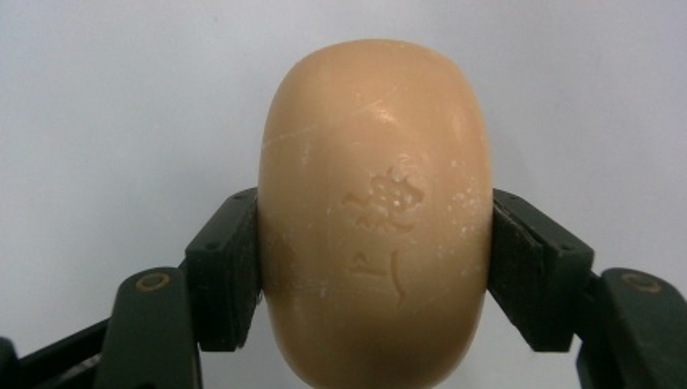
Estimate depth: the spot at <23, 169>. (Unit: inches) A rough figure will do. 5 in.
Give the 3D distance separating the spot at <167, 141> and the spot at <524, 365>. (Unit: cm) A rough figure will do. 18 cm.
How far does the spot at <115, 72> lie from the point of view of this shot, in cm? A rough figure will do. 14 cm.
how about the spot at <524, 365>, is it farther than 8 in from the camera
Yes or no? No.
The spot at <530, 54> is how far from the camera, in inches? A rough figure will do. 6 in.
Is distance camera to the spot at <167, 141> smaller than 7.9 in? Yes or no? Yes.
